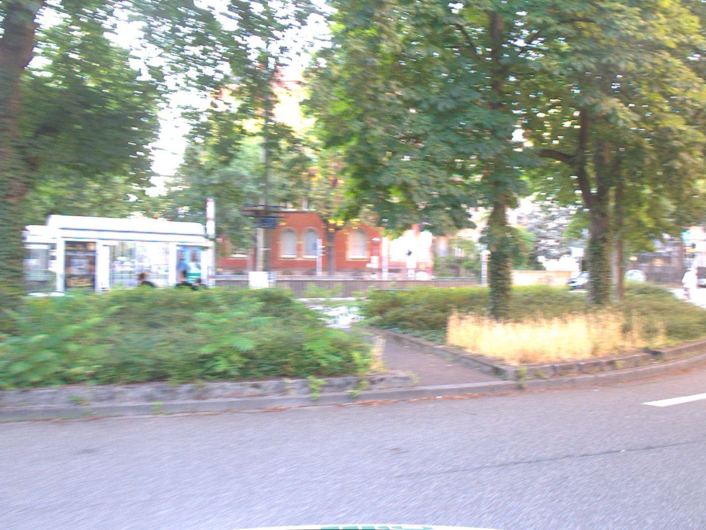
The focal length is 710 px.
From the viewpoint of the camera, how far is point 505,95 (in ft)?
44.0

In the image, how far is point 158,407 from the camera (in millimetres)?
7654

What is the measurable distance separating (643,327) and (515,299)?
3.21m

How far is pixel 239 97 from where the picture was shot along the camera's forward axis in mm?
12888

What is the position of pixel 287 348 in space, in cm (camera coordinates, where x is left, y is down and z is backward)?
(82, 99, -882)

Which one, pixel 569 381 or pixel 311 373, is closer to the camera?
pixel 311 373

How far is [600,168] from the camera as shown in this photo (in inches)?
658

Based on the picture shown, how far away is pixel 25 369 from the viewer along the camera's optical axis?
24.4 feet

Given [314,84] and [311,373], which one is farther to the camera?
[314,84]

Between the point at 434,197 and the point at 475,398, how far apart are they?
327cm

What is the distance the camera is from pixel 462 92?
11577 mm

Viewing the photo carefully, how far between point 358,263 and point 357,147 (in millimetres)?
47757

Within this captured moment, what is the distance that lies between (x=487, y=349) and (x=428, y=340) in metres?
1.79

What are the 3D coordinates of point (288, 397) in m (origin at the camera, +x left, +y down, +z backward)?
(0.74, 1.45, -8.20)

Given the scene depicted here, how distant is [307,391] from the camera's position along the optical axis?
27.8 feet

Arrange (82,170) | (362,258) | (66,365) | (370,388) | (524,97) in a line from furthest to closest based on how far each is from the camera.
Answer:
(362,258) → (524,97) → (82,170) → (370,388) → (66,365)

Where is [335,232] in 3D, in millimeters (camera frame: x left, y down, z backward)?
(1504, -2517, -59106)

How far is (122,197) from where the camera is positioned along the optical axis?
145 ft

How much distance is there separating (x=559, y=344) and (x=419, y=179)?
10.6ft

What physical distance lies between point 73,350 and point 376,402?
3.52 metres

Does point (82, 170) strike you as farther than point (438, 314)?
No

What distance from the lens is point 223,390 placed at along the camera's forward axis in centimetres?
811

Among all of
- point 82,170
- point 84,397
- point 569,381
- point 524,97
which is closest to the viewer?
point 84,397
